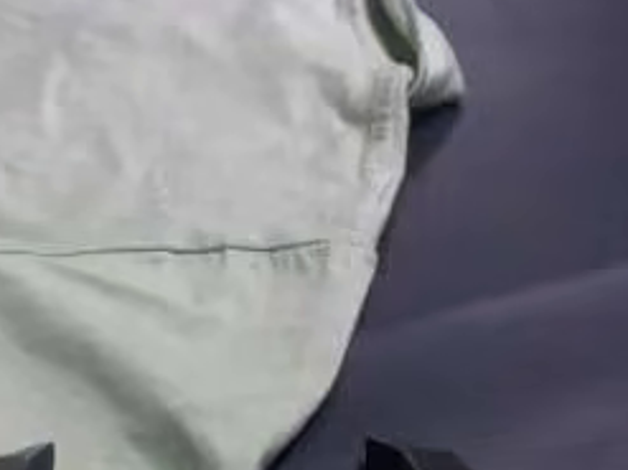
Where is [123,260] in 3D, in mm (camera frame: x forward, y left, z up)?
(293, 68, -9)

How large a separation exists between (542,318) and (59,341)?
155mm

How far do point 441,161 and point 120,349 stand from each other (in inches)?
6.14

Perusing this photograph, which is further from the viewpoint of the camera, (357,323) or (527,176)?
(527,176)

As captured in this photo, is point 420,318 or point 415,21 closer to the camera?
point 420,318

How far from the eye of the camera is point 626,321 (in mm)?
280

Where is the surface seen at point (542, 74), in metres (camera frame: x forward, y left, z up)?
(0.397, -0.099, 0.071)

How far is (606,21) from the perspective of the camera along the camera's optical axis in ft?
1.412

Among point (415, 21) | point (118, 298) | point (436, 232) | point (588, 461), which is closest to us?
point (588, 461)

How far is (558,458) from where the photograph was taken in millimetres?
240

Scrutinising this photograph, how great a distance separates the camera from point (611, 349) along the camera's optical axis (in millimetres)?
271

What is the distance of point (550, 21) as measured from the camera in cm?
43.4

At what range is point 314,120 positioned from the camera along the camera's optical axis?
1.175 ft

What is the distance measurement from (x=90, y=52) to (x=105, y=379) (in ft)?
0.717

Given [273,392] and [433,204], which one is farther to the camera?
[433,204]

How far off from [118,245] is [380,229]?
9.5cm

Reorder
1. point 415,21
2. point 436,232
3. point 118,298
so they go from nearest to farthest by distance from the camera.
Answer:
1. point 118,298
2. point 436,232
3. point 415,21

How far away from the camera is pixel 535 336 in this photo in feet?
0.905

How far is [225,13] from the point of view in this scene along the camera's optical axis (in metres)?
0.441

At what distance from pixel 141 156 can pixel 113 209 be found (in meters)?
0.037

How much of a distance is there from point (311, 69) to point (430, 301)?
0.463ft

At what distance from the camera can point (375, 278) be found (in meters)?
0.299

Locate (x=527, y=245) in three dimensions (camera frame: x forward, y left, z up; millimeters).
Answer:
(309, -73, -4)
